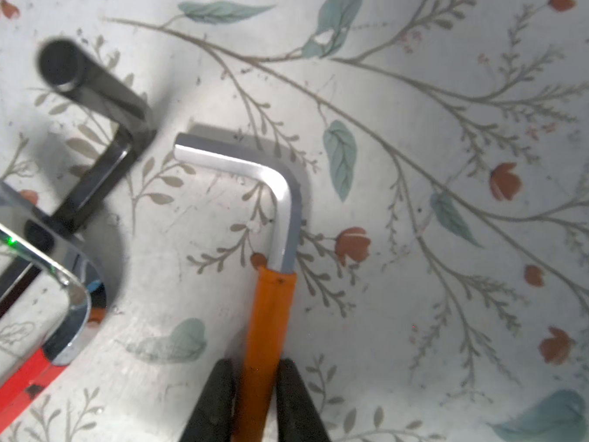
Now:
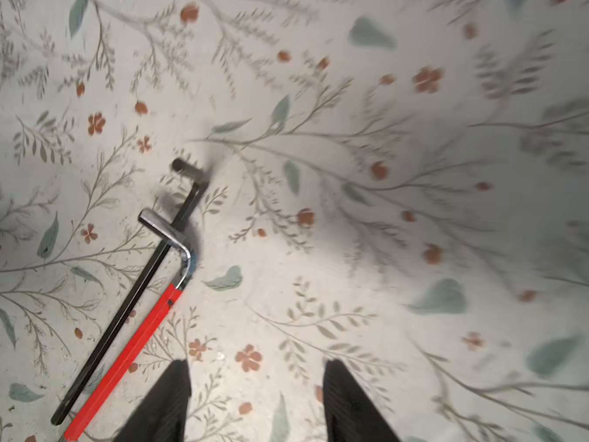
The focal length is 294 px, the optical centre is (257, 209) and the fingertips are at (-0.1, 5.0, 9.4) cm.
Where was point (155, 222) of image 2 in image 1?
out of view
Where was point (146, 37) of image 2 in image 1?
out of view
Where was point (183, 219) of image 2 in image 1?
[85, 205]
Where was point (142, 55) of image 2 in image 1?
out of view
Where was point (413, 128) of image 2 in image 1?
[582, 112]
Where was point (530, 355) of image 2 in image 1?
out of view
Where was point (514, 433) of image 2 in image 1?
out of view
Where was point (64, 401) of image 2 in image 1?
out of view
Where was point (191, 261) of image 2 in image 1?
[96, 298]
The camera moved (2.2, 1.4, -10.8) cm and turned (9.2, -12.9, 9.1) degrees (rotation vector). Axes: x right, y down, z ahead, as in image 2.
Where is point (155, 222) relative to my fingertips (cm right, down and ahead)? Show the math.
In image 1: out of view, so can't triangulate
Depth ≈ 18.7 cm
Right of the camera = (x - centre x) * depth / focal length = (155 - 257) * 18.7 / 294 = -6.5 cm
Down from the camera = (y - centre y) * depth / focal length = (222 - 209) * 18.7 / 294 = 0.8 cm
From the fingertips = (right, down, depth) - fingertips = (-6.5, 0.8, 18.7) - (-0.1, 5.0, 9.4) = (-6.4, -4.2, 9.3) cm
Would closing now pinch that exact spot? no
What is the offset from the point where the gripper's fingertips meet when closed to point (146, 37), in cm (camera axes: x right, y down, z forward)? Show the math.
In image 1: out of view, so can't triangulate
Depth ≈ 22.5 cm
Right of the camera ≈ -8.5 cm
Down from the camera ≈ -12.4 cm
From the fingertips = (right, down, depth) - fingertips = (-8.5, -12.4, 22.5) - (-0.1, 5.0, 9.4) = (-8.4, -17.4, 13.1) cm
Would closing now pinch that exact spot? no
